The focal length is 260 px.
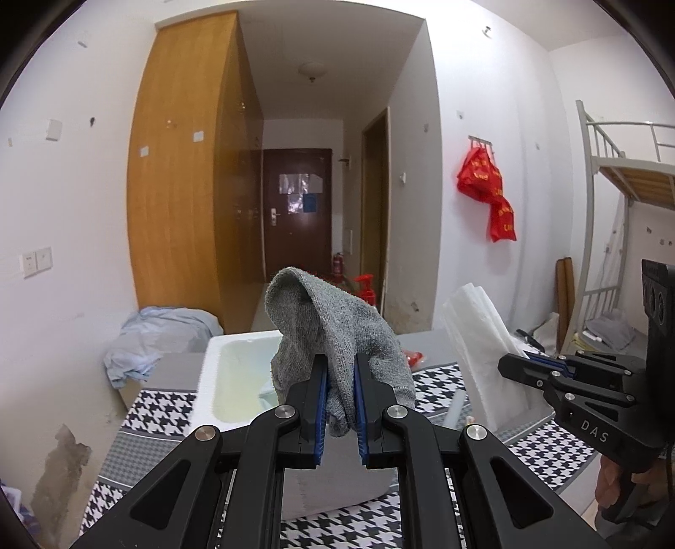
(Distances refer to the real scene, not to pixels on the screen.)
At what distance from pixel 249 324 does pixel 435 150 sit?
81.09 inches

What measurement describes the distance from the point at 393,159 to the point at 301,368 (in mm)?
2175

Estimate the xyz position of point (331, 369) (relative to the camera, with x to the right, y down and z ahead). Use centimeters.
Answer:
(-0.3, 3.3, 10.9)

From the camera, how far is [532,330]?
1617 millimetres

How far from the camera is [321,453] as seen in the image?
0.234ft

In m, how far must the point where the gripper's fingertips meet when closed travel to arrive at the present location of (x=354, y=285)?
3.263

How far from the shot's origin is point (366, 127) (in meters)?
2.409

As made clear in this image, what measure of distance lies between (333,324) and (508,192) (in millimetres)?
1871

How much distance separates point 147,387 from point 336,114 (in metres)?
3.969

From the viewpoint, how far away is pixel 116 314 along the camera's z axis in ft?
3.334

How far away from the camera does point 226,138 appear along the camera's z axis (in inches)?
52.71

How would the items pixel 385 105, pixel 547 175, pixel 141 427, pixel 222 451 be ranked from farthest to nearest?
pixel 385 105
pixel 547 175
pixel 141 427
pixel 222 451

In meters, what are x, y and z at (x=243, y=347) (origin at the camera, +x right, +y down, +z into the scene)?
(-0.118, 0.066, 0.297)

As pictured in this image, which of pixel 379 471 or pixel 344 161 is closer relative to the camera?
pixel 379 471

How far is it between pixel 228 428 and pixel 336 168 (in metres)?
3.996

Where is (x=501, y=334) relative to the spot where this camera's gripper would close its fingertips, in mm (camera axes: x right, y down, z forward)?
(124, -4, 40)

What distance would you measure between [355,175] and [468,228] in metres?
2.000

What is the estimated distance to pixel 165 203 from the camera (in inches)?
45.06

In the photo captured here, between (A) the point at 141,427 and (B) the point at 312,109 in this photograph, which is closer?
(A) the point at 141,427

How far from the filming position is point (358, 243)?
10.101ft

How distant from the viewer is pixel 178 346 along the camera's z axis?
1010mm

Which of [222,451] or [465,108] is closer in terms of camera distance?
[222,451]

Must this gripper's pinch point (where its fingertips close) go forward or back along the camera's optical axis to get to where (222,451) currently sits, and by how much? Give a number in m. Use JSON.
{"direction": "back", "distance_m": 0.068}

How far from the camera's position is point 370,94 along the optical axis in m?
2.198

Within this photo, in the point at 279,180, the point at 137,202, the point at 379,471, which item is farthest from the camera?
the point at 279,180

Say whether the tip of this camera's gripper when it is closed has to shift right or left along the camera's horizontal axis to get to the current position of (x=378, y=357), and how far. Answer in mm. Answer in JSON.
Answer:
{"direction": "right", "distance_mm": 21}

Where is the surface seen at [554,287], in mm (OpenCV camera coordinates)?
(1961, -60, 1773)
